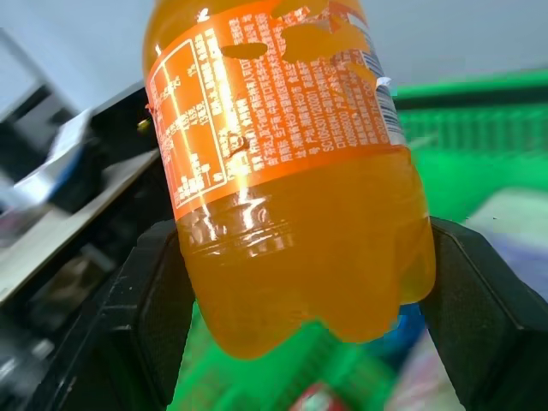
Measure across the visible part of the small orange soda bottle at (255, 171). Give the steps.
Physical size ≈ 5.1 cm
Opposite edges: (170, 191), (390, 142)
Size in the image = √((390 − 170)² + (191 − 142)²) = 225 px
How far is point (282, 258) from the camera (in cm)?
6.9
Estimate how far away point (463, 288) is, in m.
0.071
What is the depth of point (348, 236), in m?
0.069
